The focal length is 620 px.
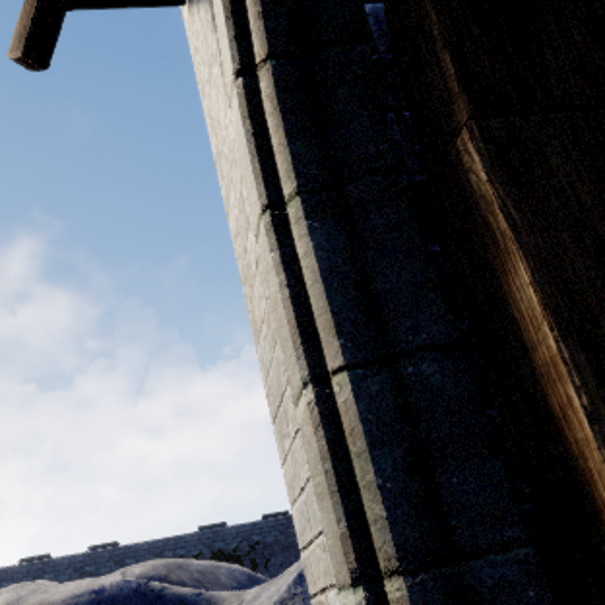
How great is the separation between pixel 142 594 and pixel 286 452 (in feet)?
8.90

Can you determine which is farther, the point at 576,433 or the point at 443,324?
the point at 443,324

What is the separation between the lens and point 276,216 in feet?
4.31

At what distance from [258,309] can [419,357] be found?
164 cm

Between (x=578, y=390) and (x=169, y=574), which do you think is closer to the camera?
(x=578, y=390)

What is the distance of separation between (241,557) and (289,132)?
23.8m

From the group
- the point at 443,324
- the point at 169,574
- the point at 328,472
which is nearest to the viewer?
the point at 328,472

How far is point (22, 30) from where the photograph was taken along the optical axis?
3.41m

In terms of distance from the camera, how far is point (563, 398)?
0.94 m

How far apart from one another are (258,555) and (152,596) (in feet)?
65.8

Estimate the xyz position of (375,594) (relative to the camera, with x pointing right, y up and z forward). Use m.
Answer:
(0.12, -0.47, 0.95)

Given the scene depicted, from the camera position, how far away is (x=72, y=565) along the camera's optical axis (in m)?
21.6

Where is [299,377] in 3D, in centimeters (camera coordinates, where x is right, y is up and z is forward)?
(-1, -15, 116)

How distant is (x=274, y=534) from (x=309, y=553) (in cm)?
2274

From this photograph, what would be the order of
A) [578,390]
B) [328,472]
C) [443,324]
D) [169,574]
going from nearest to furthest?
[578,390]
[328,472]
[443,324]
[169,574]

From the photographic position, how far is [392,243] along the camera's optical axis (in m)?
1.23

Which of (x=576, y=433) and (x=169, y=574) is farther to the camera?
(x=169, y=574)

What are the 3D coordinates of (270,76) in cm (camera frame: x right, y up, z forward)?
(-7, 46, 141)

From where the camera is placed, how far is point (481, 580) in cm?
92

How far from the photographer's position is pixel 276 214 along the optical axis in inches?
51.8

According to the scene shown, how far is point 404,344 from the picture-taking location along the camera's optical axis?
3.70 feet

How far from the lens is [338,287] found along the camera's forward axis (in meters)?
1.20

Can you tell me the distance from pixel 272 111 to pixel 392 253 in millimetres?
423
